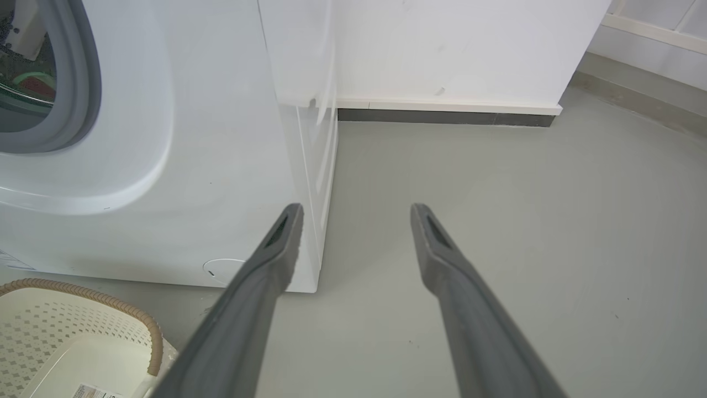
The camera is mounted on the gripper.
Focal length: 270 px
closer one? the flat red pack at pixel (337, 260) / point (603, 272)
no flat red pack visible
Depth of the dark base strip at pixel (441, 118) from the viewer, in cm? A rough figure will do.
86 cm
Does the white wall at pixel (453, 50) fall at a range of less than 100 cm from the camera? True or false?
true
